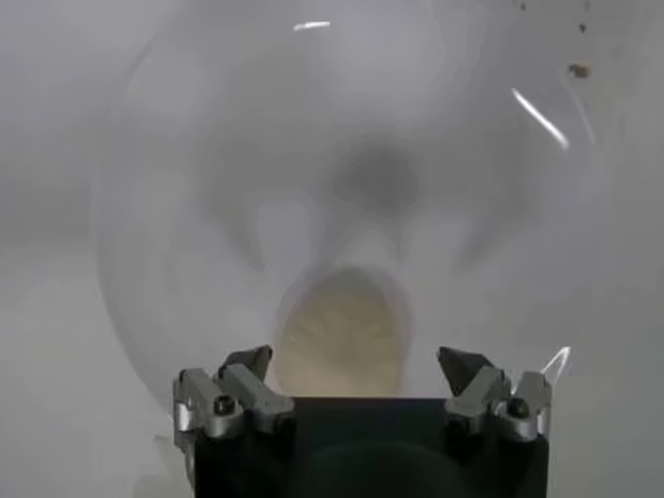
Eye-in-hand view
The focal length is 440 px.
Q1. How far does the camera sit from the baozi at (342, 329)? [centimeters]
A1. 28.5

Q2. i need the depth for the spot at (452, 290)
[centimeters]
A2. 29.0

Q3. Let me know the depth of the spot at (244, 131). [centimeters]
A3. 27.5

